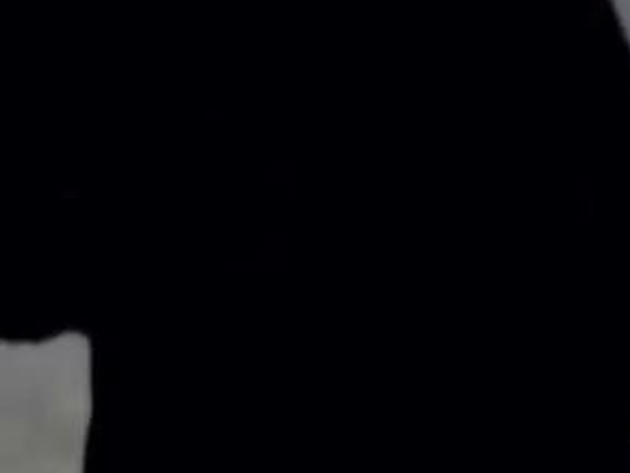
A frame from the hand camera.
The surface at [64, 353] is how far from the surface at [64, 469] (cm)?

5.1

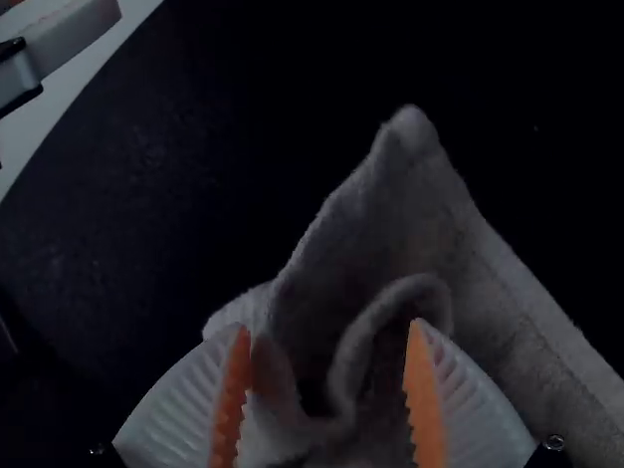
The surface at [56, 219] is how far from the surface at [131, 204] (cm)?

8.5

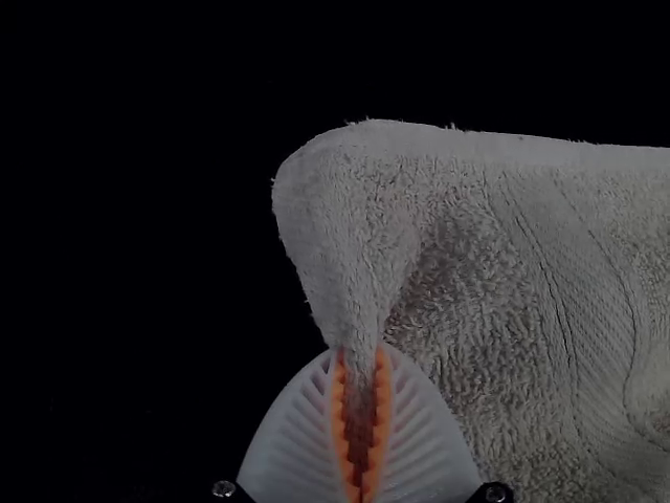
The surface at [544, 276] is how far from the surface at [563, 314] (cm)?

1.2

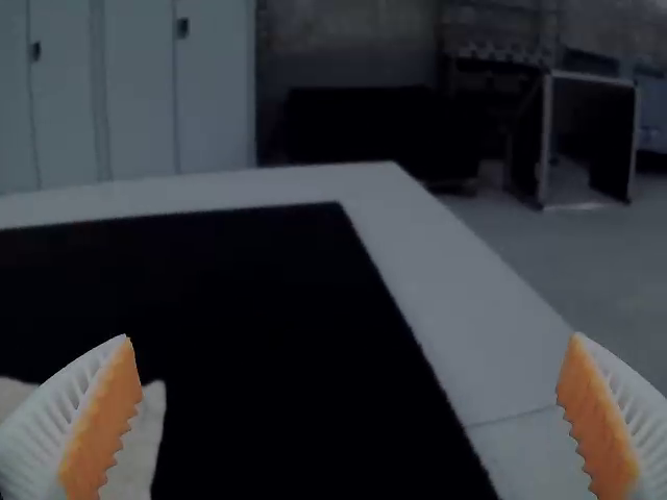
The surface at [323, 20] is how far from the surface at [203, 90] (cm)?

138.2

